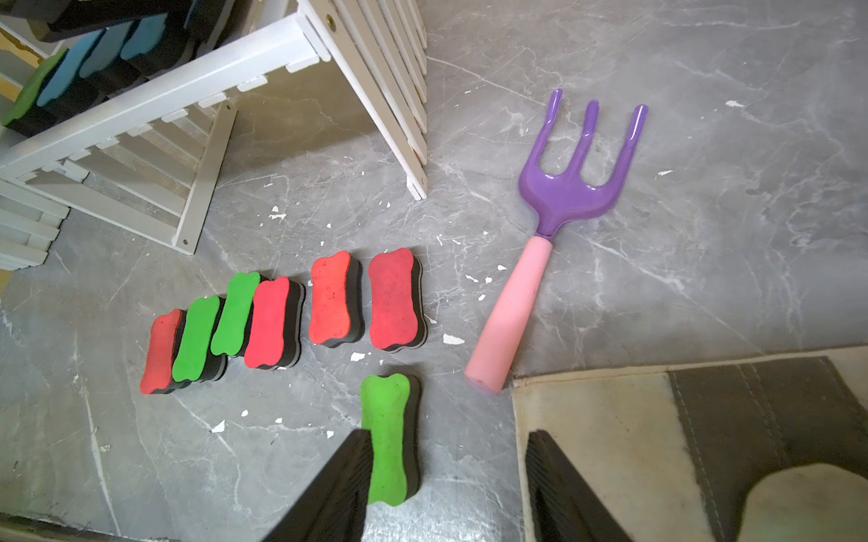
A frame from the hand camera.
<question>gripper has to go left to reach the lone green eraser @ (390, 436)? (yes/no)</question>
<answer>Yes</answer>
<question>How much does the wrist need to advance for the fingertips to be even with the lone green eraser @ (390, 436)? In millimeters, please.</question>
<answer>Around 66 millimeters forward.</answer>
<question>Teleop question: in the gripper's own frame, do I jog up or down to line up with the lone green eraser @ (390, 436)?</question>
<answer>Move the gripper down.</answer>
